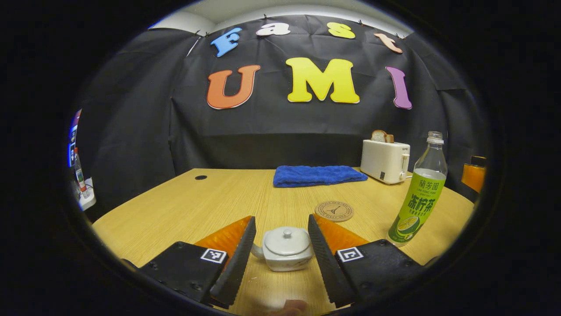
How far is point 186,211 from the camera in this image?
0.255 meters

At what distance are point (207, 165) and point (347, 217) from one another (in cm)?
68.5

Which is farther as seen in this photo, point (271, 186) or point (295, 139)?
point (295, 139)

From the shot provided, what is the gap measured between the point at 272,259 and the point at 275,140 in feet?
1.770

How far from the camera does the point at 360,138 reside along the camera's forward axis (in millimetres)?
538

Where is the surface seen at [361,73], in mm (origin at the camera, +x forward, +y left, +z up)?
(472, -402, 490)

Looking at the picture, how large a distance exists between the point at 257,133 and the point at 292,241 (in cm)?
55.1

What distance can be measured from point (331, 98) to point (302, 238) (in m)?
0.611

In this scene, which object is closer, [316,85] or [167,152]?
[316,85]

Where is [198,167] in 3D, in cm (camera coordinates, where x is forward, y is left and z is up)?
(67.3, 44.4, -3.9)

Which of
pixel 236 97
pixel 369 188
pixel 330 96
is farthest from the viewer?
pixel 236 97

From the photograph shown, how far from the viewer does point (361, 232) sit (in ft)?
0.618

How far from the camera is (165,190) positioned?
1.150ft

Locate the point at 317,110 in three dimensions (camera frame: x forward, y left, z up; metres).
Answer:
(0.554, -0.161, 0.248)

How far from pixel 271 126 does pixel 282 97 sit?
6.24 inches

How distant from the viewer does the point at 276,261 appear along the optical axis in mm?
98

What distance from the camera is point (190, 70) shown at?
56.5cm

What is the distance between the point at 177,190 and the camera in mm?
367

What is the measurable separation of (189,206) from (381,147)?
1.992 feet

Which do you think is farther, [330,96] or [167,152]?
[167,152]

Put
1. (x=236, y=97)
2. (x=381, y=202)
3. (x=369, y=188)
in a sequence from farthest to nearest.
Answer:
(x=236, y=97) → (x=369, y=188) → (x=381, y=202)

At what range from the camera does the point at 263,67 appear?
563 mm

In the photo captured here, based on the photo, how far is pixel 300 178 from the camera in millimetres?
420
